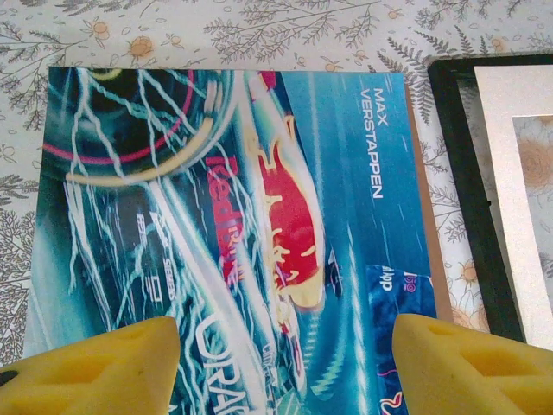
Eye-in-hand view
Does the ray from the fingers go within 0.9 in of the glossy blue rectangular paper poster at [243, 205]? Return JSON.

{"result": false}

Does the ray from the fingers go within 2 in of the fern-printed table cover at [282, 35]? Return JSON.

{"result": false}

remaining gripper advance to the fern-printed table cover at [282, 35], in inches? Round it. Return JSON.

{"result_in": 11}

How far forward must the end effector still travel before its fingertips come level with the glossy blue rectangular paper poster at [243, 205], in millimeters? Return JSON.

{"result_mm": 169}

